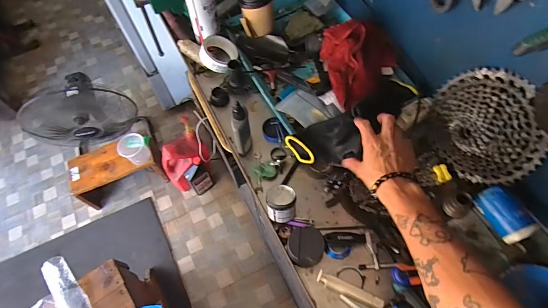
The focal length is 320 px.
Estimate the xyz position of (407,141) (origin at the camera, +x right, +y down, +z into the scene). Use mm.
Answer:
(225, -20, 564)

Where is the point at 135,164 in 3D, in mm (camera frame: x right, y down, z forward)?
(-643, 50, 1450)

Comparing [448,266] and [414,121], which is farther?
[414,121]

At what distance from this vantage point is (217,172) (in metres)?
1.612

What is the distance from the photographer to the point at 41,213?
1628 millimetres

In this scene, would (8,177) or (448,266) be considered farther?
(8,177)

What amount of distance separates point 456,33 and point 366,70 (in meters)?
0.163

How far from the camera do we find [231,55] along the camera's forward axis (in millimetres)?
814

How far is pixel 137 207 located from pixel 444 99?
4.889 ft

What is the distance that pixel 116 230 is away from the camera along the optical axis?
5.164ft

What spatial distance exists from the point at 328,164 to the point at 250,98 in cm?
25.7

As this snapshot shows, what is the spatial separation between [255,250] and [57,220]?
103.0 cm

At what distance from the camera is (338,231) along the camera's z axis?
59.7cm

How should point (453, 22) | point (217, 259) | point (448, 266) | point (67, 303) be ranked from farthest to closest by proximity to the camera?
point (217, 259), point (67, 303), point (453, 22), point (448, 266)

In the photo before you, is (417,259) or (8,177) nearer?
(417,259)

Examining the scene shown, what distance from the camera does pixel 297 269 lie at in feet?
1.850

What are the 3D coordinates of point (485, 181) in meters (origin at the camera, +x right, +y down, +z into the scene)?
(0.369, 0.050, 0.591)

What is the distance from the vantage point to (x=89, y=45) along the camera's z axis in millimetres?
2180

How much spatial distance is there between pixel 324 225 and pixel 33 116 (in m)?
1.502

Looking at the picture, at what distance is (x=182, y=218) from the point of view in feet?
5.165

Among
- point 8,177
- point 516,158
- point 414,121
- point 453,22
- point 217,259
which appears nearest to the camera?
point 516,158

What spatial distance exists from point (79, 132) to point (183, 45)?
878mm

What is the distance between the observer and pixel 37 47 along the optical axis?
7.242ft
